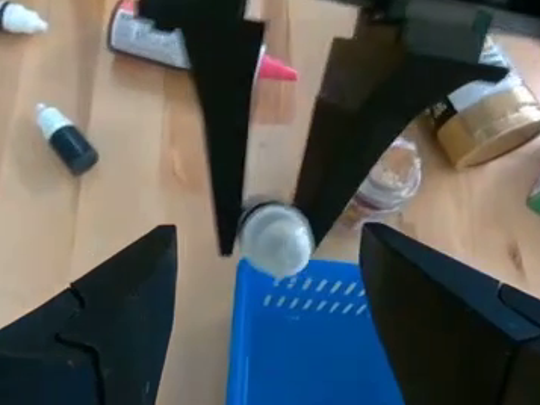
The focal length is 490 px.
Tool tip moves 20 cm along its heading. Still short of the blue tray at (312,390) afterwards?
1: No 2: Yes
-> 1: No
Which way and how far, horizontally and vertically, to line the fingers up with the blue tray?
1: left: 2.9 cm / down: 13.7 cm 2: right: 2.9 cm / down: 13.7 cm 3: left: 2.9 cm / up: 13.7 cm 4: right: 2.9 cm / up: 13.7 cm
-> 2: right: 2.9 cm / down: 13.7 cm
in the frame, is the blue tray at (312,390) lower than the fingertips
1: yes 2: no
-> 1: yes
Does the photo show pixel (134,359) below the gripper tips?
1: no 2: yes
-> 2: yes
